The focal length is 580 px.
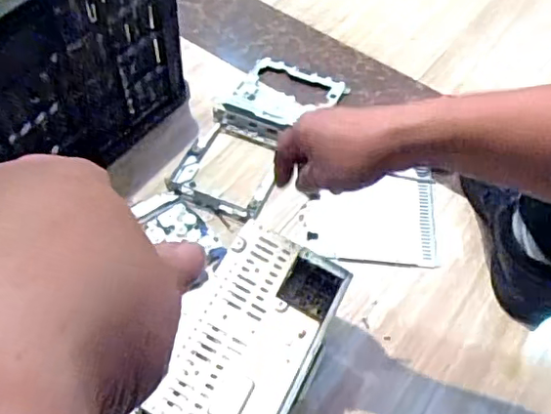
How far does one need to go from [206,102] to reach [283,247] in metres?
0.411

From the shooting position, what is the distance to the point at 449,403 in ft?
2.056

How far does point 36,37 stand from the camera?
60.4 centimetres

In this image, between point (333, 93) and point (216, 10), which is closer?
point (333, 93)

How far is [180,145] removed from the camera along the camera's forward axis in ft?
2.687

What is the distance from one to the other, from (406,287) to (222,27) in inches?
21.12

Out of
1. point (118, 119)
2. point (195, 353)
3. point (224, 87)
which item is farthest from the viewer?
point (224, 87)

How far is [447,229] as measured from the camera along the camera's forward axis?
0.747 metres

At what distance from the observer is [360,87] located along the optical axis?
89.5cm

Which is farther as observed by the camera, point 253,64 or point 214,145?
point 253,64

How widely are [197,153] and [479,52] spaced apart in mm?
483

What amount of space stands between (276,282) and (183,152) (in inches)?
14.78

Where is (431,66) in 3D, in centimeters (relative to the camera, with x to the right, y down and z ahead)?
(24.5, -22.1, 92.1)

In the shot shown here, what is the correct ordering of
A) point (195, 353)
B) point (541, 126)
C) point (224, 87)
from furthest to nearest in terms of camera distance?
point (224, 87) → point (195, 353) → point (541, 126)

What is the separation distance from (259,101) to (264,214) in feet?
0.635

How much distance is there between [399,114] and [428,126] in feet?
0.084

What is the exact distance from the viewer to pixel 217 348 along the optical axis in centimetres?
45.4

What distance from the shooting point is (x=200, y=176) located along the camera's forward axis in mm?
790

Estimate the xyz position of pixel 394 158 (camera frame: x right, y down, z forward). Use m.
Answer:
(0.085, -0.035, 0.420)

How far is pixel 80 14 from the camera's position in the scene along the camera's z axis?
0.627m

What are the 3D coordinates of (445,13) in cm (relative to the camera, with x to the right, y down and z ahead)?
(28.7, -32.8, 98.9)

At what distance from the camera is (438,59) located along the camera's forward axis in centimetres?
92.4
